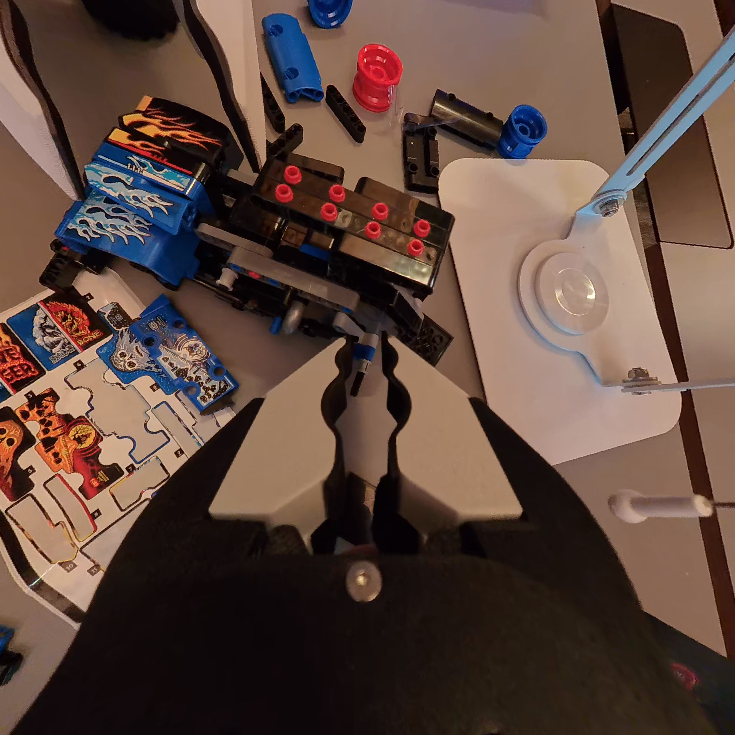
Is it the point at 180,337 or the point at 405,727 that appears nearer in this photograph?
the point at 405,727

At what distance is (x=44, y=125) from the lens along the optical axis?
98 millimetres

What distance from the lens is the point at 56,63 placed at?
0.17m

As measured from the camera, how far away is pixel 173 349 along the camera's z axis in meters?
0.16

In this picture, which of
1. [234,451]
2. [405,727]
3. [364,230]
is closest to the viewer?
[405,727]

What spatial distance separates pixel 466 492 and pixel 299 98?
10.26 inches

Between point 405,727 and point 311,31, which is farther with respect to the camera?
point 311,31

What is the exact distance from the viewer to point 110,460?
15.1cm

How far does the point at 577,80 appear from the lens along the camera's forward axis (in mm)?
277

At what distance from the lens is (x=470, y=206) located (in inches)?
8.80

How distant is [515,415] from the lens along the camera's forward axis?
20.5cm

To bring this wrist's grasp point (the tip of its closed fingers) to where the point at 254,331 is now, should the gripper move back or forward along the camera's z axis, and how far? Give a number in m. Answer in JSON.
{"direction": "forward", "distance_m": 0.025}

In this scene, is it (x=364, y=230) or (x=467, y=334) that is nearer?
(x=364, y=230)

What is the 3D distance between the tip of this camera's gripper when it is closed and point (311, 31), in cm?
23.7

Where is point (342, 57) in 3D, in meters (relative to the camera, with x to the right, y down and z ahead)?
(-0.018, -0.222, 0.221)

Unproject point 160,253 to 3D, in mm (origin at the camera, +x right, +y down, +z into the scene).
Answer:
(-81, -45, 121)

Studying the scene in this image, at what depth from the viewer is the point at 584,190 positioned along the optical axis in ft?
0.82

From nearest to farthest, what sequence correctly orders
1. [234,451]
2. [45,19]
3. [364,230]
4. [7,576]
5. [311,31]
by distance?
[234,451] < [364,230] < [7,576] < [45,19] < [311,31]

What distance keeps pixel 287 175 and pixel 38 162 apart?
8.6 centimetres

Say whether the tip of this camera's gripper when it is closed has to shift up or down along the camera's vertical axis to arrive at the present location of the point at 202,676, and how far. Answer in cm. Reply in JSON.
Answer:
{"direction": "down", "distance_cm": 5.5}

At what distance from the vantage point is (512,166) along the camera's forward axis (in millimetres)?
238

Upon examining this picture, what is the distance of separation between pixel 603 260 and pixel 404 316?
0.669ft

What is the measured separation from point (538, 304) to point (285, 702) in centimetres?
23.9

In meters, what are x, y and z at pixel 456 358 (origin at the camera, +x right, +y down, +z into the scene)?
(0.059, -0.006, 0.205)

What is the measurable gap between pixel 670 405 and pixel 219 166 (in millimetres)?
331

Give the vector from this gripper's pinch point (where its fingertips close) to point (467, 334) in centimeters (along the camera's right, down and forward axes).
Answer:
(6.7, -0.8, 5.8)

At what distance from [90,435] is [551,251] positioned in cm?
30.6
